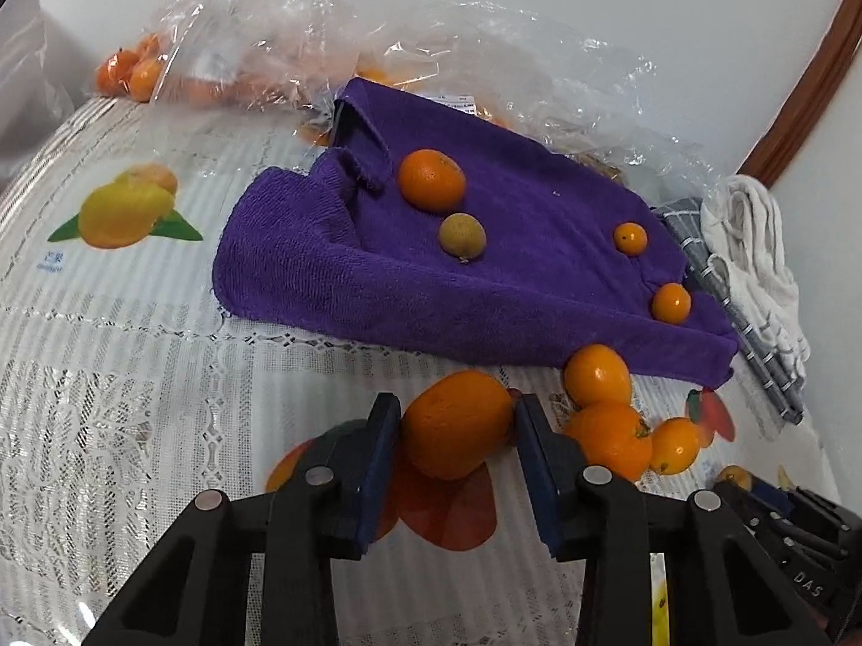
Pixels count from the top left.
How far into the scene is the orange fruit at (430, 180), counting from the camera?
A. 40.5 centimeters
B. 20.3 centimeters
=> B
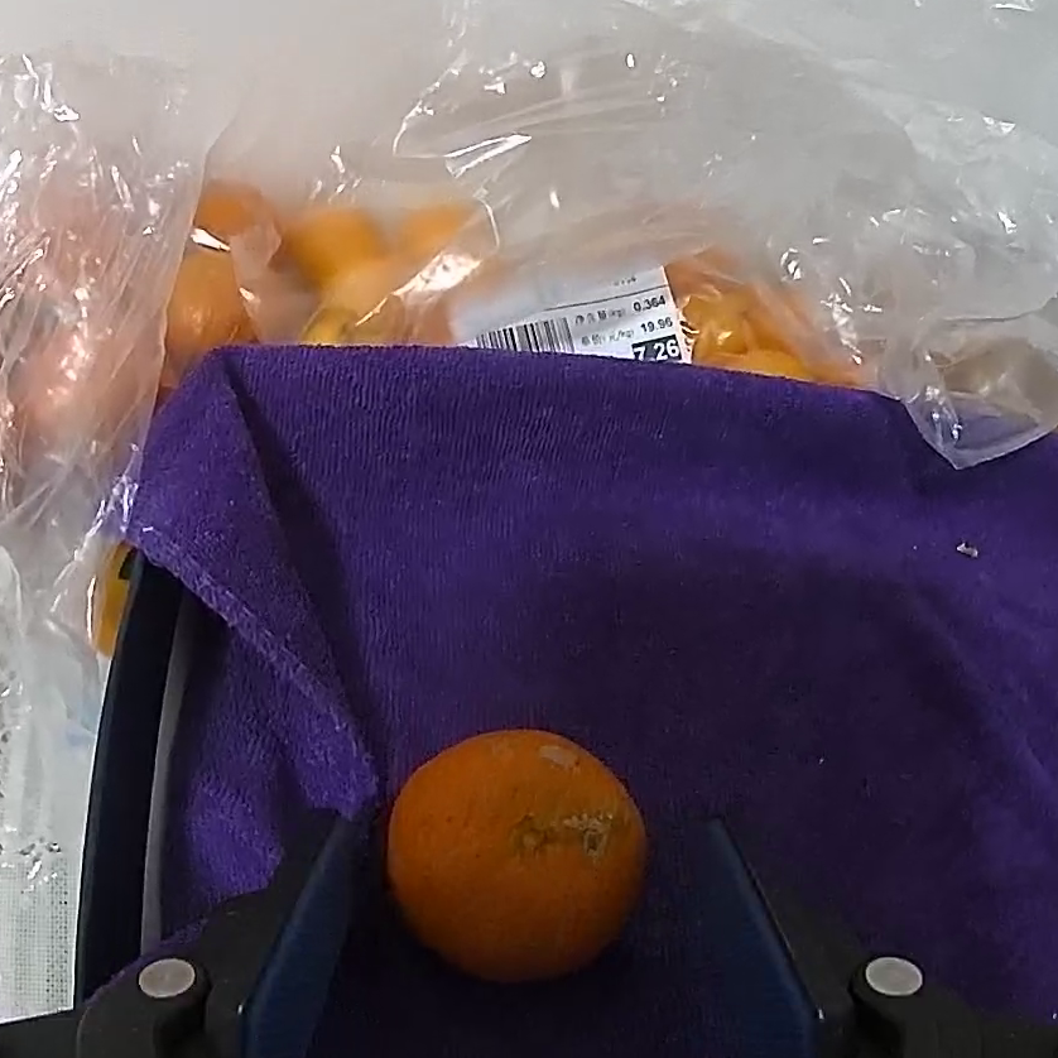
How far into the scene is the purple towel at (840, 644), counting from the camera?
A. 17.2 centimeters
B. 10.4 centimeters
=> A
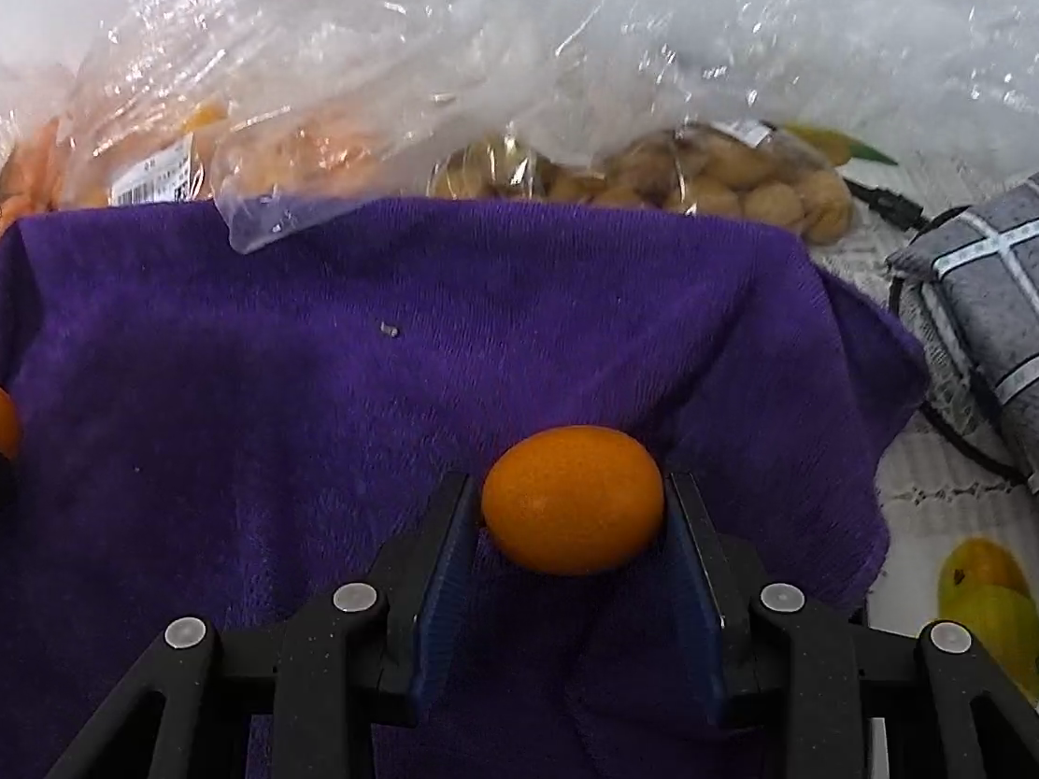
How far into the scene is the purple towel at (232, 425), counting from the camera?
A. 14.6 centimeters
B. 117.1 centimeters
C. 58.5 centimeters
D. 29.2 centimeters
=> A
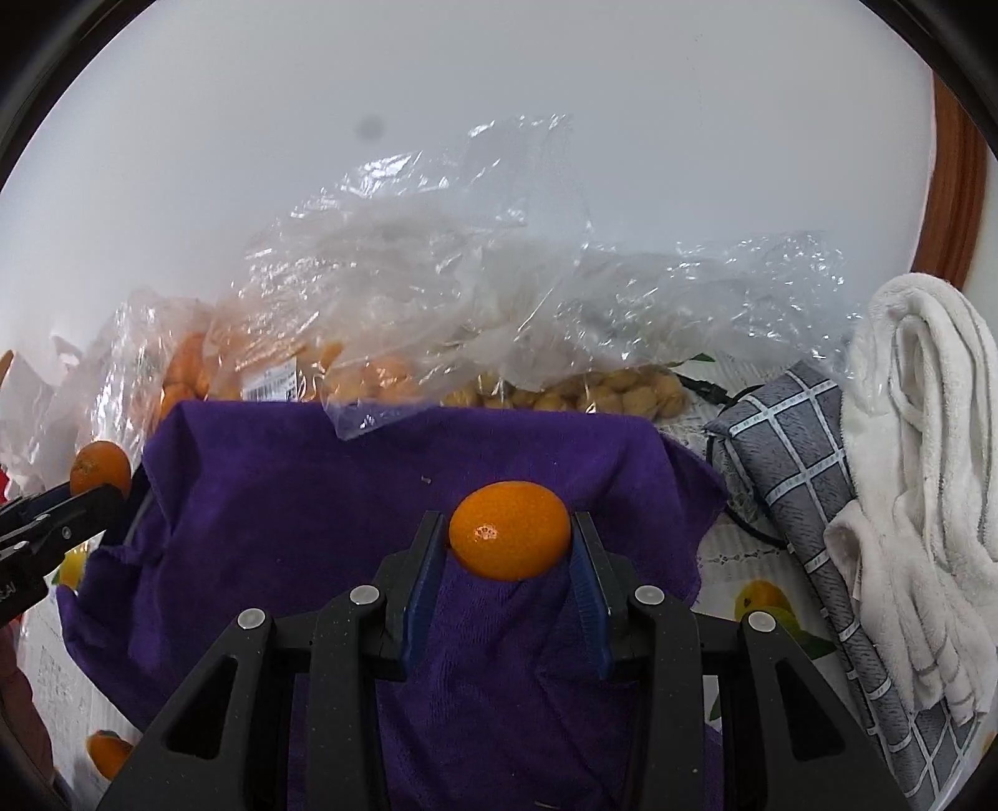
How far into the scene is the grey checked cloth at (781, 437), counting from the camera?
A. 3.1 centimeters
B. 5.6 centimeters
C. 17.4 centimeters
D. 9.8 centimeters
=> C
